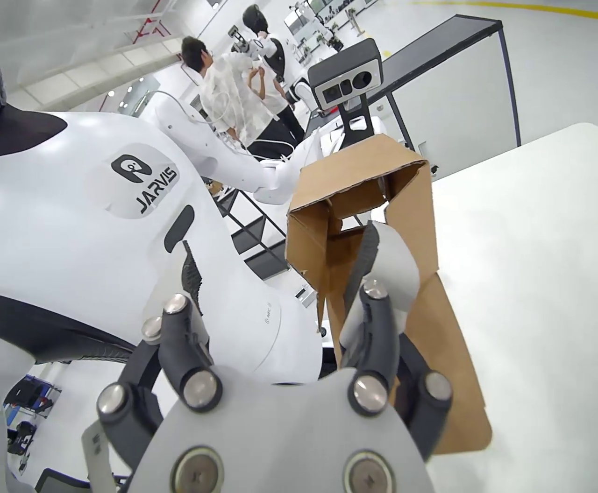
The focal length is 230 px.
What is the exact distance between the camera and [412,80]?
0.750 m

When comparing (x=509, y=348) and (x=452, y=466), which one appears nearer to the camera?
(x=452, y=466)

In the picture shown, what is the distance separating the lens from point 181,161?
282mm

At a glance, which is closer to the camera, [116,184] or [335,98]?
[116,184]

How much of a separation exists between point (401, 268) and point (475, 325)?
46.6 centimetres

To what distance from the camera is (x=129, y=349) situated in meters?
0.236

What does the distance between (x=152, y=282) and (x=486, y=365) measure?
521 millimetres

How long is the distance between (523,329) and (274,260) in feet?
6.657

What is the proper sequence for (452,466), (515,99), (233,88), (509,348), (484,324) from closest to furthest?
(452,466) < (509,348) < (484,324) < (515,99) < (233,88)

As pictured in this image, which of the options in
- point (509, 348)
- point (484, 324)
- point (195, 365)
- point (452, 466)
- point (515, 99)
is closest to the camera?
point (195, 365)

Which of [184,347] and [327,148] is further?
[327,148]

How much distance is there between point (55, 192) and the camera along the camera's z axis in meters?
0.181

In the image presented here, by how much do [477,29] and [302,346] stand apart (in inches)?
42.50

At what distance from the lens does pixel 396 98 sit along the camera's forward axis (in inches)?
31.48

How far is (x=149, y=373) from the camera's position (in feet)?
0.241

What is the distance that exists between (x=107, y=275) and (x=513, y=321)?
59.2 centimetres

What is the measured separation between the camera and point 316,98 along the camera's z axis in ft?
0.740

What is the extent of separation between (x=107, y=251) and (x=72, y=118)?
0.164 meters

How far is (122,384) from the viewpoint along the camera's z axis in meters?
0.066

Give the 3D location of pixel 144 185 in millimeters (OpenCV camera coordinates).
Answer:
(-142, -54, 221)

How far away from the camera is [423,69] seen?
0.723 meters

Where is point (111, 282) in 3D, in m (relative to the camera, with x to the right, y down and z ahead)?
(-0.154, 0.037, 0.194)

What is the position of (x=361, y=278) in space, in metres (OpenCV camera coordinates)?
(0.028, 0.015, 0.088)
